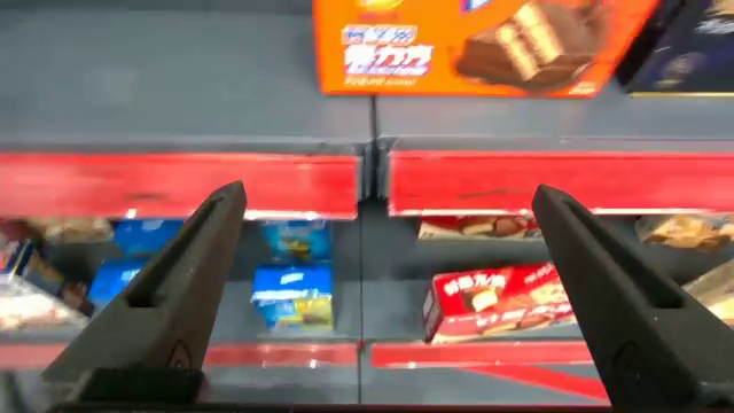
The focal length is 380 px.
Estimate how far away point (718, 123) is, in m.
0.229
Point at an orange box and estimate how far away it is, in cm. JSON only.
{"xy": [498, 47], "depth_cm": 21.2}
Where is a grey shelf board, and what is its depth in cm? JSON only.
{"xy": [131, 79], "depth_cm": 24.8}
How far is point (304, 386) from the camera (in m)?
0.533
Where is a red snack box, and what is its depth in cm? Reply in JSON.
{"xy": [483, 303], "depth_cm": 46.7}
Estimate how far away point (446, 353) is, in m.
0.544
